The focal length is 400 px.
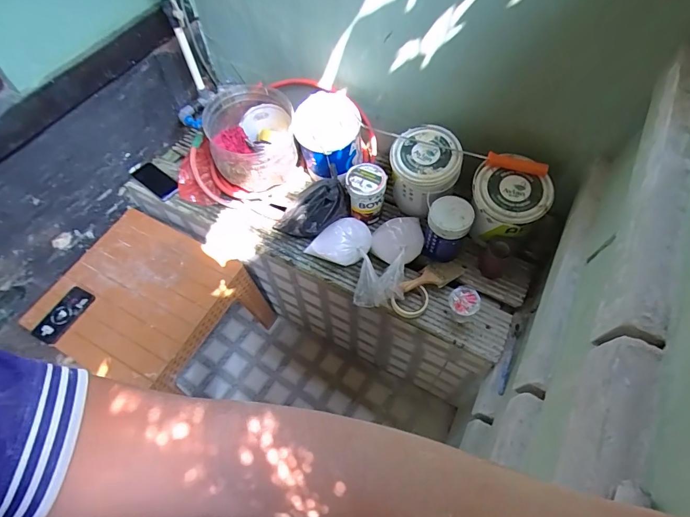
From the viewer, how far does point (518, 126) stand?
97.2 centimetres

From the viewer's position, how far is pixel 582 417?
436mm

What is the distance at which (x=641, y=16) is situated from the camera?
26.56 inches

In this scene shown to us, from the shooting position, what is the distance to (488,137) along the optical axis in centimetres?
103.2

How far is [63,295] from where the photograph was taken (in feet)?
3.749

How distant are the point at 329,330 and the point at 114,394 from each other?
123.2 centimetres

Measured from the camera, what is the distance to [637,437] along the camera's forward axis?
1.283 feet

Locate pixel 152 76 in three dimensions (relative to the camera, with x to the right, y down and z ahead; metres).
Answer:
(-0.549, -0.518, 1.161)

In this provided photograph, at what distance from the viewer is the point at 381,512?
0.717 feet

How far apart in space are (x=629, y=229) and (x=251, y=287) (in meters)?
1.053

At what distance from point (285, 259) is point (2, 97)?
0.714 metres

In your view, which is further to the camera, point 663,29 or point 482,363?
point 482,363

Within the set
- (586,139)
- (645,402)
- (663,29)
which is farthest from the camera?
(586,139)

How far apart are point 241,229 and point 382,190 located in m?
0.424

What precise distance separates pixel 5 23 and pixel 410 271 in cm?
104.3

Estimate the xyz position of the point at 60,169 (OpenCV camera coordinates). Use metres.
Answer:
(-0.735, -0.228, 1.053)

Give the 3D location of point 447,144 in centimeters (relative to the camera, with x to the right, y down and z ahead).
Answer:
(26.5, -29.5, 103.9)

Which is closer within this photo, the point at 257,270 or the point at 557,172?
the point at 557,172

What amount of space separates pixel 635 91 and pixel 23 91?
1273mm

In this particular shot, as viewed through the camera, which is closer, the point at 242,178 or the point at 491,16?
the point at 491,16

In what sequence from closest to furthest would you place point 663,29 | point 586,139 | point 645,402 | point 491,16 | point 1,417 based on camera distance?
point 1,417, point 645,402, point 663,29, point 491,16, point 586,139

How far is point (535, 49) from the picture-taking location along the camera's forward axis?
2.690 ft

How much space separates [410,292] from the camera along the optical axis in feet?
3.477
